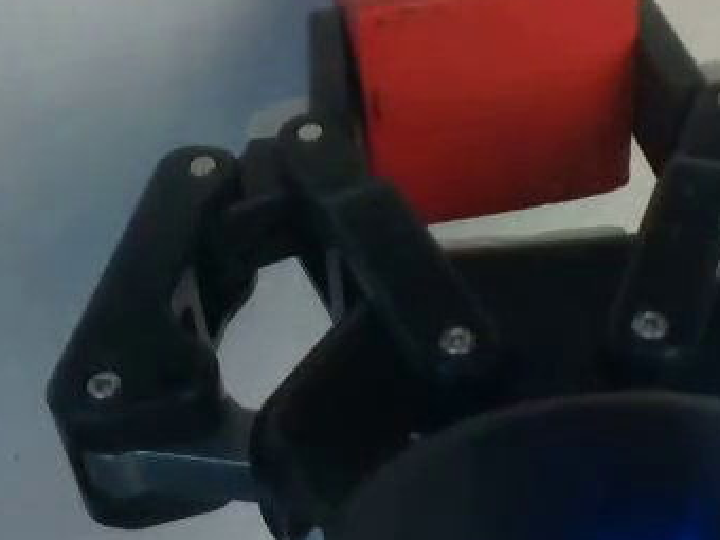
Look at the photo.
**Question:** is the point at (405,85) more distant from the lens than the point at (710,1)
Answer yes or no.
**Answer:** No.

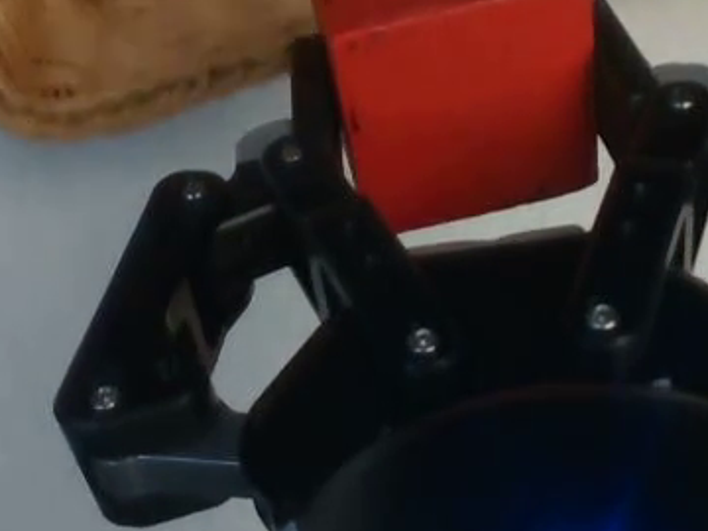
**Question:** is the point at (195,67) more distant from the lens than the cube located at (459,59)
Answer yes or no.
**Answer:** Yes.

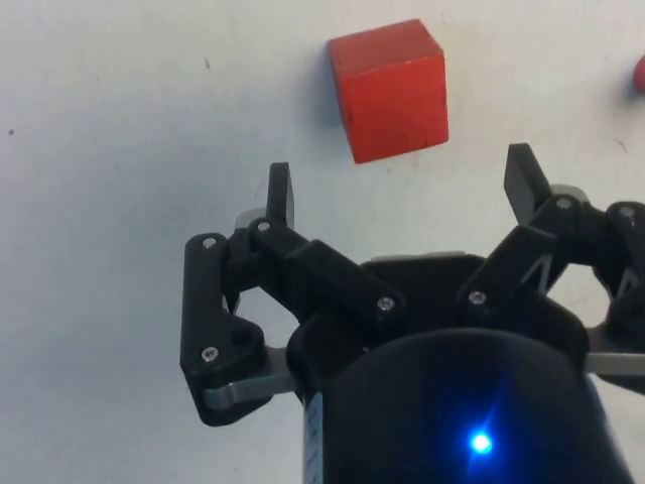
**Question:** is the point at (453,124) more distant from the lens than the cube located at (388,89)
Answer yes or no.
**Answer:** Yes.

